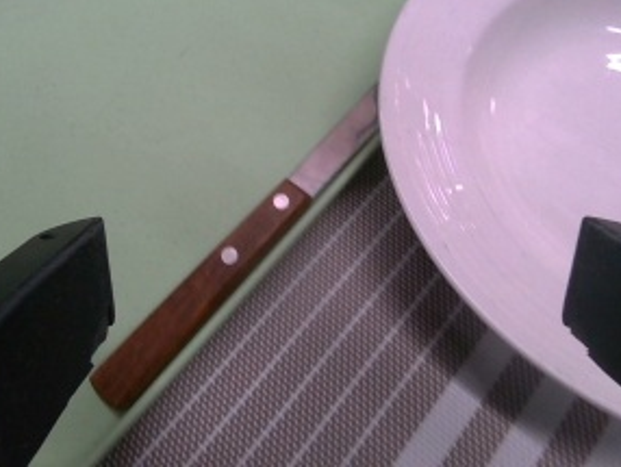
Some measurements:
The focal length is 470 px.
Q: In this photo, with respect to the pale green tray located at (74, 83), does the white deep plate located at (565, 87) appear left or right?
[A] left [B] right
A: [B] right
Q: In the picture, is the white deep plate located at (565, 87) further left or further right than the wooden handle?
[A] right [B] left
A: [A] right
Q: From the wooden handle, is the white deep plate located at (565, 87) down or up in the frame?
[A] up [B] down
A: [A] up
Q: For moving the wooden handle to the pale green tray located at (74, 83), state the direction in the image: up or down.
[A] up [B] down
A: [A] up
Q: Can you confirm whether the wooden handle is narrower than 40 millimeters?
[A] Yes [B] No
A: [A] Yes
